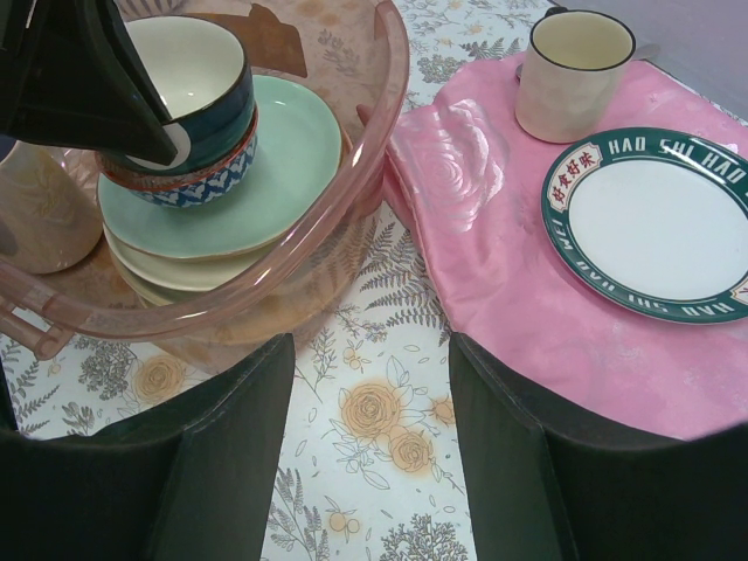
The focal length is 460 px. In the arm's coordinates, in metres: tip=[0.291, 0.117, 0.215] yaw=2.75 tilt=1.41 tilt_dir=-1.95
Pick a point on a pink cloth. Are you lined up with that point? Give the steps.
Pink cloth: pixel (658, 376)
Going straight down, the gripper lands at: (389, 460)
Error right in the image ≈ 0.198 m
Error up in the image ≈ 0.056 m
Image right, in the arm's axes = (cos(yaw), sin(yaw)) = (cos(2.75), sin(2.75)) = (-0.924, 0.382)
Image up, in the arm's axes = (-sin(yaw), cos(yaw)) = (-0.382, -0.924)
Move = error right * image right + error up * image up = 0.198 * (-0.924, 0.382) + 0.056 * (-0.382, -0.924) = (-0.204, 0.024) m
Target = tip + move = (0.291, 0.117) + (-0.204, 0.024) = (0.087, 0.141) m
Length of the move = sqrt((-0.204)^2 + 0.024^2) = 0.205 m
Lined up (within 0.02 m)? 0.205 >= 0.02, so no
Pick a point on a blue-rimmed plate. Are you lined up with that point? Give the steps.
Blue-rimmed plate: pixel (645, 210)
Going straight down, the gripper lands at: (389, 460)
Error right in the image ≈ 0.226 m
Error up in the image ≈ 0.202 m
Image right, in the arm's axes = (cos(yaw), sin(yaw)) = (cos(2.75), sin(2.75)) = (-0.924, 0.382)
Image up, in the arm's axes = (-sin(yaw), cos(yaw)) = (-0.382, -0.924)
Move = error right * image right + error up * image up = 0.226 * (-0.924, 0.382) + 0.202 * (-0.382, -0.924) = (-0.286, -0.100) m
Target = tip + move = (0.291, 0.117) + (-0.286, -0.100) = (0.005, 0.017) m
Length of the move = sqrt((-0.286)^2 + (-0.100)^2) = 0.303 m
Lined up (within 0.02 m)? 0.303 >= 0.02, so no
